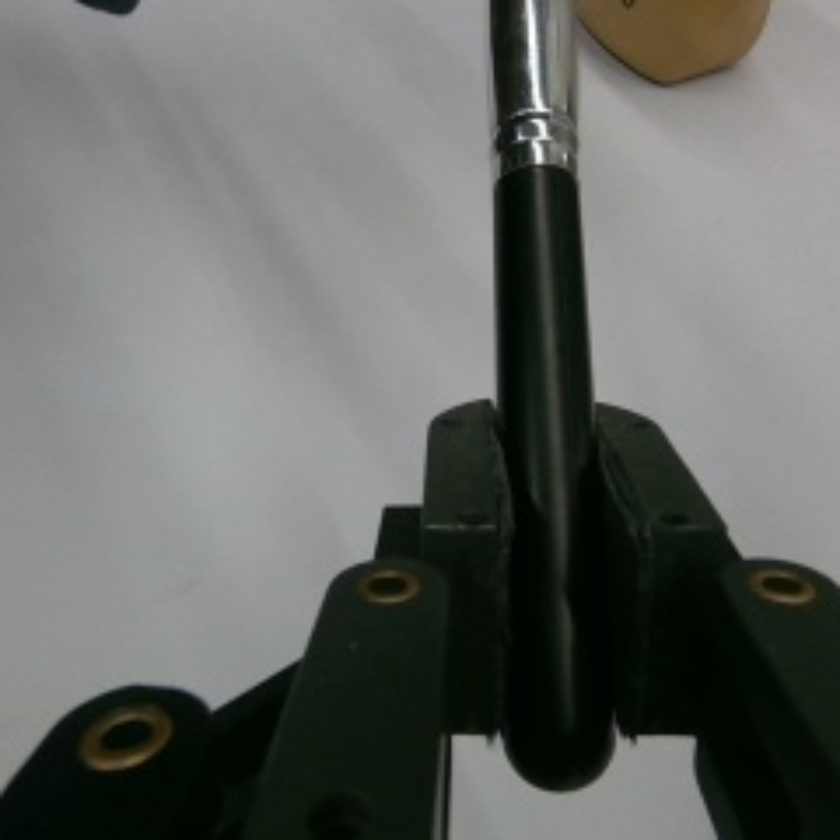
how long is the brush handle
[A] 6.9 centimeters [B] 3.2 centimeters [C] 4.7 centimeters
A
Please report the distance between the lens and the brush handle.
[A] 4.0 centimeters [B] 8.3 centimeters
B
